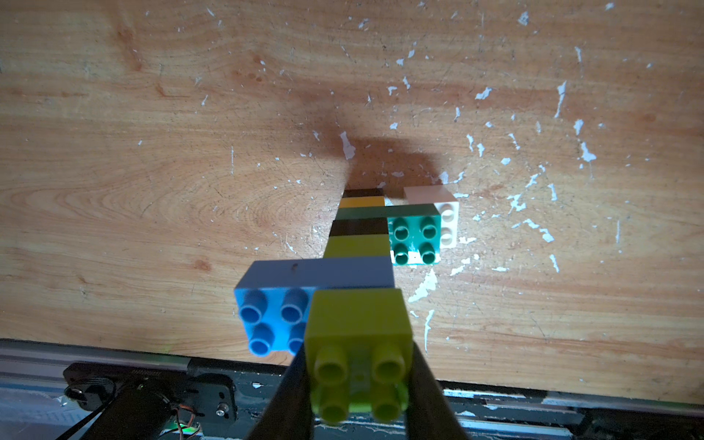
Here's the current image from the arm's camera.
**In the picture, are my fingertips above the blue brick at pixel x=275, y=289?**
No.

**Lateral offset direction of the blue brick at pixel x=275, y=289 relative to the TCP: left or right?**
Left, as far as I can tell.

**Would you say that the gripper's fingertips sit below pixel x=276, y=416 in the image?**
No.

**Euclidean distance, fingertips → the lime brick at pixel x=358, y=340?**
Estimated at 1.5 inches.

